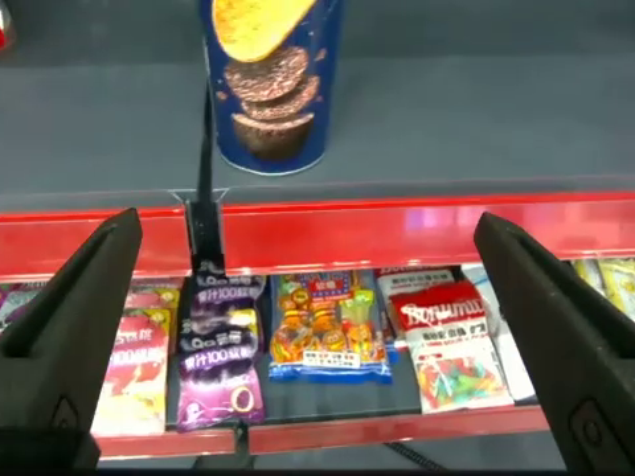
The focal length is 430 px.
Q1. How far is pixel column 483, row 98 from me, looking through this camera? Roughly is fine.
A1. It's about 30 cm away.

Q2. How far are pixel column 233, row 290 and pixel column 106, row 299 from each other? Roughly is fine.
A2. It's about 55 cm.

Q3. So how far away from us is pixel column 82, row 198 in this picture? Roughly is fine.
A3. That's 22 cm.

Q4. Pixel column 578, row 389 or pixel column 401, row 142, farther from camera?
A4. Pixel column 401, row 142, I'd say.

Q5. is pixel column 4, row 386 more distant from the lens than pixel column 106, row 299
Yes or no?
A5. No.

Q6. For this image, determine the depth of pixel column 233, row 290. Roughly is fine.
A6. I'd say 64 cm.

Q7. how far is pixel column 483, row 98 from pixel column 82, row 198 in real life
Roughly is fine.
A7. Around 26 cm, point to point.

